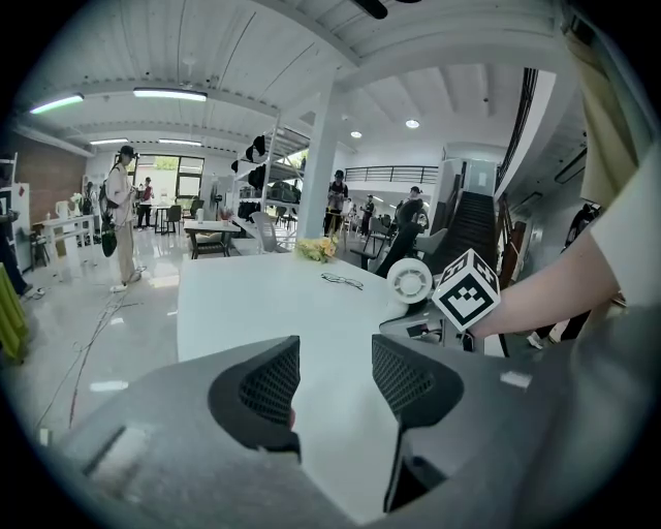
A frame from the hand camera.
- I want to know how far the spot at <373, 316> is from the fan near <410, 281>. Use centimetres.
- 15.0 cm
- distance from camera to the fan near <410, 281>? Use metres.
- 0.231 m
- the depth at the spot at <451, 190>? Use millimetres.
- 3223 mm
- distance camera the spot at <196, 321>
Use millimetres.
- 213 mm
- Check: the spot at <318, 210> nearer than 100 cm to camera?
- no
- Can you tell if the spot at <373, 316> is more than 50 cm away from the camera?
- no
